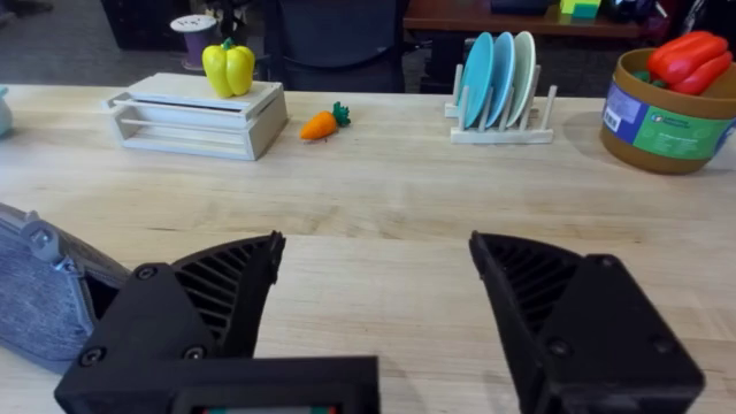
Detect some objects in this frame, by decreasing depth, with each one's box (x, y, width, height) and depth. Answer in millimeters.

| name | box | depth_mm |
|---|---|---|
| black office chair | [262, 0, 146, 93] | 1343 |
| orange toy carrot | [300, 101, 51, 39] | 533 |
| white wooden box | [102, 74, 186, 86] | 526 |
| wooden dish rack | [445, 64, 112, 80] | 526 |
| blue plate | [457, 32, 36, 96] | 489 |
| yellow bell pepper | [202, 38, 53, 60] | 489 |
| blue plate | [486, 32, 29, 96] | 474 |
| white plate | [507, 31, 29, 95] | 471 |
| red bell pepper | [647, 31, 86, 64] | 447 |
| brown plastic pot | [600, 48, 136, 126] | 404 |
| blue denim pouch | [0, 204, 129, 169] | 275 |

